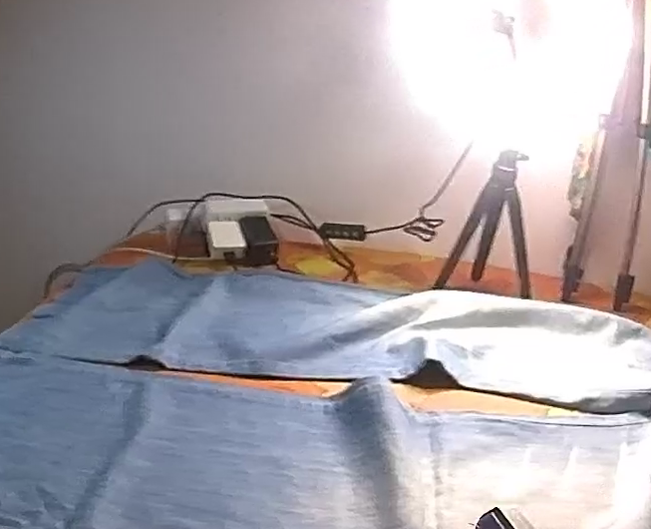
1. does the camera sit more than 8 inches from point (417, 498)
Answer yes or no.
yes
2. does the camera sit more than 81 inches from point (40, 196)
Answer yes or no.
no
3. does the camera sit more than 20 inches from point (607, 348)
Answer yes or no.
yes
